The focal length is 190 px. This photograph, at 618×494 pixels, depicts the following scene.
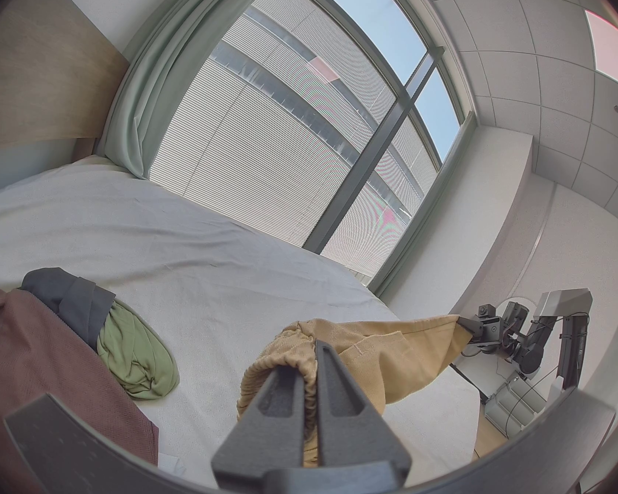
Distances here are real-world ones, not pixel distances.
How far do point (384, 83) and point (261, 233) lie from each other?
164.9 centimetres

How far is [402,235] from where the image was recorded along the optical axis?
1977mm

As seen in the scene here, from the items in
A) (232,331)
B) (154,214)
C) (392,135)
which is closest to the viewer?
(232,331)

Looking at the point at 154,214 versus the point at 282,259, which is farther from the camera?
the point at 282,259

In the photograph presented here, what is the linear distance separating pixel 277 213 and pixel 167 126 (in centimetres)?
89.2

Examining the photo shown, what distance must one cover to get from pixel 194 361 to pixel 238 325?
0.141 meters

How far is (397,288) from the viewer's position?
2.041 meters

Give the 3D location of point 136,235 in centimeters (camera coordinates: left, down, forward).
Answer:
(45.7, -3.0, 39.5)

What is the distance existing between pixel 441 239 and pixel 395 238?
0.526 meters

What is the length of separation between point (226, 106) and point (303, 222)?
994 mm

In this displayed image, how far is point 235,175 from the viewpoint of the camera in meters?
1.096

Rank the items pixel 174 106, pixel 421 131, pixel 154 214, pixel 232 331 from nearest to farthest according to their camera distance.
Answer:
pixel 232 331
pixel 154 214
pixel 174 106
pixel 421 131

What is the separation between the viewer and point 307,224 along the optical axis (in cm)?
157.7

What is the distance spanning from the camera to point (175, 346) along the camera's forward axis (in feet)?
0.829

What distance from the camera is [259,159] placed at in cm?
112.5

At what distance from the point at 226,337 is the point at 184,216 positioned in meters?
0.591

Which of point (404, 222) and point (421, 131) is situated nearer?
point (421, 131)

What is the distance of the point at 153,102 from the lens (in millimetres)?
577

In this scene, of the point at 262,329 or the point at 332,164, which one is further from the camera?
the point at 332,164

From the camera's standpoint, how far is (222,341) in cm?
32.6

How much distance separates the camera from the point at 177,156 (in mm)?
857

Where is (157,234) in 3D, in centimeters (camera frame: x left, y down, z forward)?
(44.3, -3.5, 46.4)

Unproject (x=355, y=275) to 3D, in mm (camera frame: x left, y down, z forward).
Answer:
(-506, 303, 2020)
